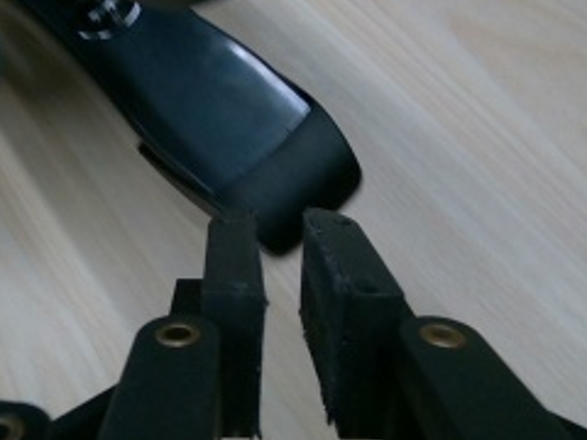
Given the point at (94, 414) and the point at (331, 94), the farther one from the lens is the point at (331, 94).
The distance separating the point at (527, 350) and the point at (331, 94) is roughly 10.0 cm.
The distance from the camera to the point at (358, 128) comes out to 18.1 cm.
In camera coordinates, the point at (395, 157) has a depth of 17.7 cm.
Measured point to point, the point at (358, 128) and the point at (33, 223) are 11.5 cm apart.
